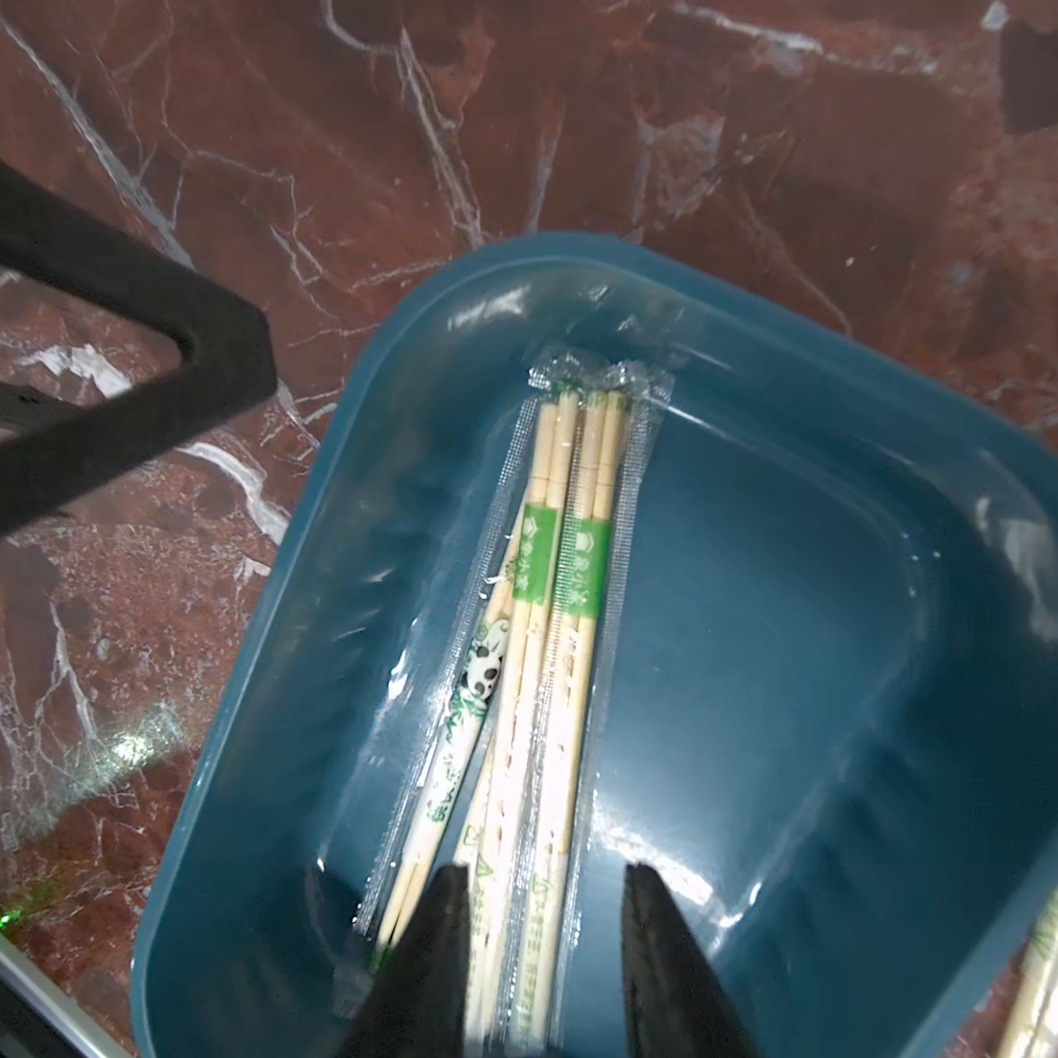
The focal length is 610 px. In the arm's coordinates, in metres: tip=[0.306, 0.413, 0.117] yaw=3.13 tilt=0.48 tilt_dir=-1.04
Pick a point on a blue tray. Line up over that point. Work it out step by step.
Blue tray: at (881, 699)
Going straight down, the gripper lands at: (627, 698)
Offset right in the picture ≈ 0.072 m
Offset up in the picture ≈ 0.005 m
Picture right, in the arm's axes = (cos(yaw), sin(yaw)) = (cos(3.13), sin(3.13)) = (-1.000, 0.012)
Picture up, in the arm's axes = (-sin(yaw), cos(yaw)) = (-0.012, -1.000)
Move = offset right × picture right + offset up × picture up = 0.072 × (-1.000, 0.012) + 0.005 × (-0.012, -1.000) = (-0.072, -0.004) m
Target = tip + move = (0.306, 0.413) + (-0.072, -0.004) = (0.234, 0.409) m
Length of the move = √((-0.072)² + (-0.004)²) = 0.072 m
Already lined up (within 0.02 m)? 0.072 ≥ 0.02, so no
